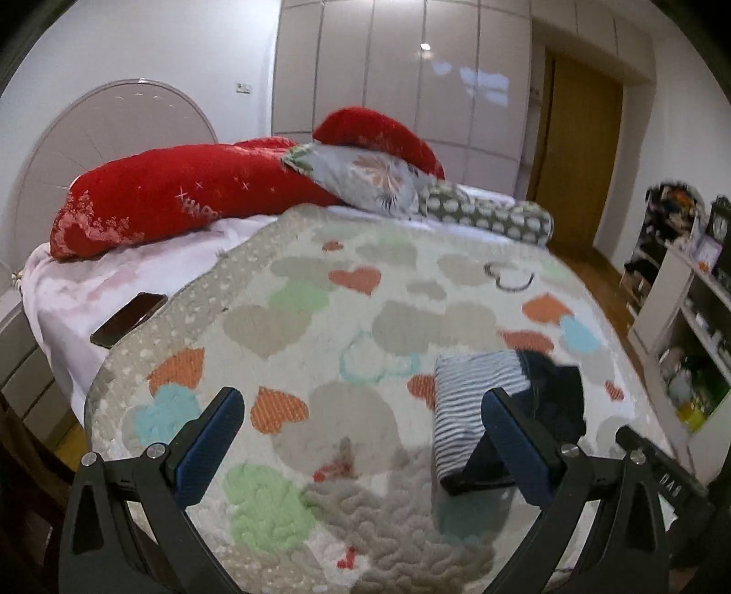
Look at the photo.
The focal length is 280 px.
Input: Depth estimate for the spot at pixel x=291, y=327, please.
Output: 37.6 cm.
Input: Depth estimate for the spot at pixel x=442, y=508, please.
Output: 19.1 cm.
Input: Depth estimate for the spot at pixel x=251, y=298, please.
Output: 42.4 cm.
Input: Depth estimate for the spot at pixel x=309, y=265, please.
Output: 52.1 cm.
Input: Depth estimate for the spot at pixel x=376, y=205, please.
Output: 76.9 cm.
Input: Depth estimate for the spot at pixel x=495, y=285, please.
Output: 50.3 cm.
